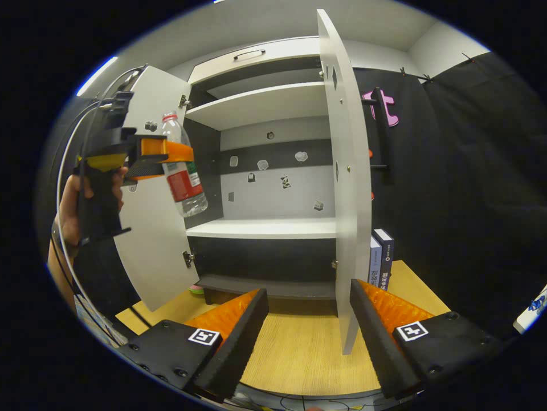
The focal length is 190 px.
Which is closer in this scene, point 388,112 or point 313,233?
point 313,233

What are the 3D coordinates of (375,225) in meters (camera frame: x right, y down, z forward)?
(0.513, 0.116, 0.810)

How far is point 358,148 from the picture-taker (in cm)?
16.1

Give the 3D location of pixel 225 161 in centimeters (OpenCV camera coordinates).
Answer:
(-21.6, -21.8, 77.2)

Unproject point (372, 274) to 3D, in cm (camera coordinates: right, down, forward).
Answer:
(34.2, 28.1, 53.3)

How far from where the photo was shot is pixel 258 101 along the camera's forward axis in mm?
498

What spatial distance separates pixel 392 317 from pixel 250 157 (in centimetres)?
74.7

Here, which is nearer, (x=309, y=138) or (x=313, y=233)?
(x=313, y=233)

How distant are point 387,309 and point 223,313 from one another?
109 millimetres

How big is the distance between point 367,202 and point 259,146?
632mm

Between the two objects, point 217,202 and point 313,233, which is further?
point 217,202

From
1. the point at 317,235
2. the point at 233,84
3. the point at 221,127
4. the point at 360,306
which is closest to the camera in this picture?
the point at 360,306

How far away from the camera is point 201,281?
0.603 metres

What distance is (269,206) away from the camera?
2.415ft

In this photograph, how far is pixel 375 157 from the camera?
2.510 ft

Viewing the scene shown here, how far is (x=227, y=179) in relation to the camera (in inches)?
30.77

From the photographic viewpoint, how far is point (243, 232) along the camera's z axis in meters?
0.521

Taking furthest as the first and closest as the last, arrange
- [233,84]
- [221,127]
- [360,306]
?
[221,127]
[233,84]
[360,306]

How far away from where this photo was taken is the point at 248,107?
0.534 meters

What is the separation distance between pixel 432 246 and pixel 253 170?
1.017 m

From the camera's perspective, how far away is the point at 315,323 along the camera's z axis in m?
0.487

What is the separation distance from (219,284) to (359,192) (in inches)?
24.69

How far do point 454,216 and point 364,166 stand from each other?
0.943 m
